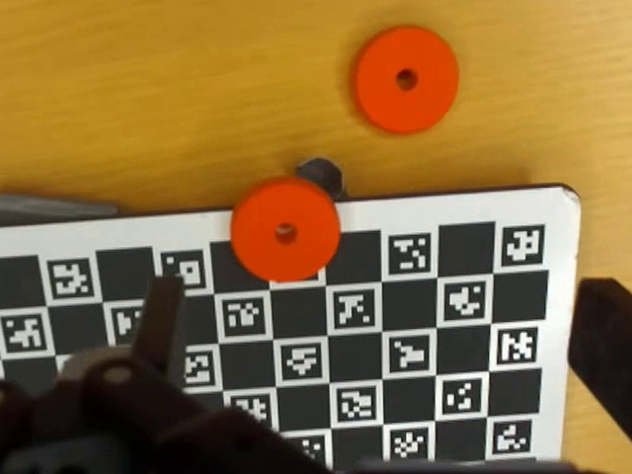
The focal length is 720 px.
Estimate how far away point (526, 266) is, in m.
0.258
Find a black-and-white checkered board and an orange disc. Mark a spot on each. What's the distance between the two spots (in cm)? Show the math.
Black-and-white checkered board: pixel (393, 359), depth ≈ 27.0 cm
Orange disc: pixel (406, 73), depth ≈ 25.5 cm
Offset across the image ≈ 10.4 cm
Depth offset = 27.0 − 25.5 = 1.5 cm
Straight-line distance = √(offset across the image² + depth offset²) = √(10.4² + 1.5²) = 10.5 cm
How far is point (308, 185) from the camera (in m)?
0.238
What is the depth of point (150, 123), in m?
0.263
